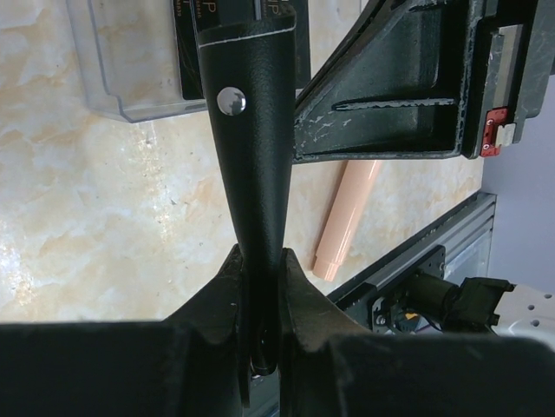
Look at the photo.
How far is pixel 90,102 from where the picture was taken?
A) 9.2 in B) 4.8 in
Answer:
A
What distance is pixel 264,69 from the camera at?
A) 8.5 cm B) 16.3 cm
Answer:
A
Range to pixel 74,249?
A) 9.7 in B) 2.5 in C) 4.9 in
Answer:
A
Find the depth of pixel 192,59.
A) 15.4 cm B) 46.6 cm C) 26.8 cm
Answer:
C
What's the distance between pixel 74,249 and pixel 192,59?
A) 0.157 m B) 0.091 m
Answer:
A
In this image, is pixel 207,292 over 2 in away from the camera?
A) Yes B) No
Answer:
A
